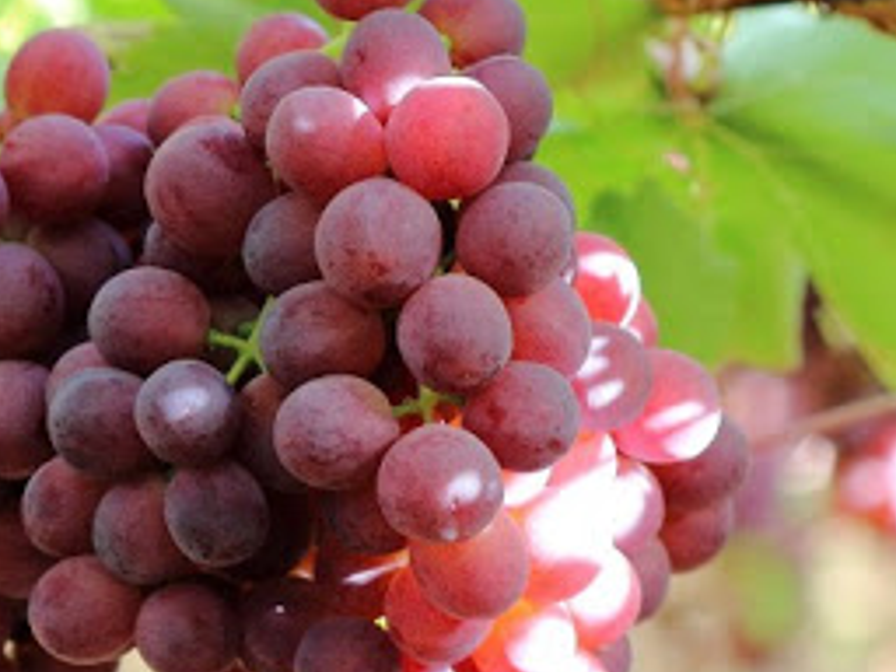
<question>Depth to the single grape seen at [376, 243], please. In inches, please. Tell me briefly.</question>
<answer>17.6 inches, roughly.</answer>
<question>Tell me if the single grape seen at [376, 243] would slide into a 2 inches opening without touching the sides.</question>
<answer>Yes.</answer>
